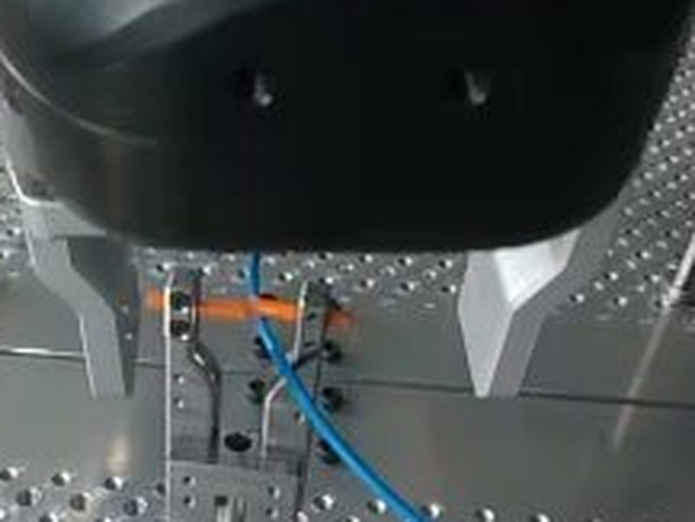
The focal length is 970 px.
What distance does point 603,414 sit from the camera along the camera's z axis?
41.8 centimetres

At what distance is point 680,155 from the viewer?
0.61 m

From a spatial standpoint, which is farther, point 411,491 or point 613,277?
point 613,277

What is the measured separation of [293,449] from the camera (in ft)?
0.69

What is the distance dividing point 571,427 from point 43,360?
0.734 feet

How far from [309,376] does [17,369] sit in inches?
9.22

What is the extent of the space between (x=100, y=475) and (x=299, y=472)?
6.74 inches

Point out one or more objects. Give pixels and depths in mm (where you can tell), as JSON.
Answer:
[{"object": "clip", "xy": [200, 360], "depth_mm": 198}, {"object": "cable", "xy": [376, 481]}]

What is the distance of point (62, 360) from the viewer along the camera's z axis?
0.41 m

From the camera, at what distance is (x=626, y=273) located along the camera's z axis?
0.51 metres

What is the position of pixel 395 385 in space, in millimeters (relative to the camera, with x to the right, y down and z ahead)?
(21, 54, 419)

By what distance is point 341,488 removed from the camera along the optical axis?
36.8cm

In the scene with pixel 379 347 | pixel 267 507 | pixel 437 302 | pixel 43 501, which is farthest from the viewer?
pixel 437 302

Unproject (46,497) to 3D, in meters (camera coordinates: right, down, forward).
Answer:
(-0.111, 0.088, 0.347)

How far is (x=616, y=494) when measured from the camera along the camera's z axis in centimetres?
38.3

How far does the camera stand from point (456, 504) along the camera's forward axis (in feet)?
1.21

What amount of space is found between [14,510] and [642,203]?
0.38 m

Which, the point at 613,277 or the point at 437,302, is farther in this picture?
the point at 613,277
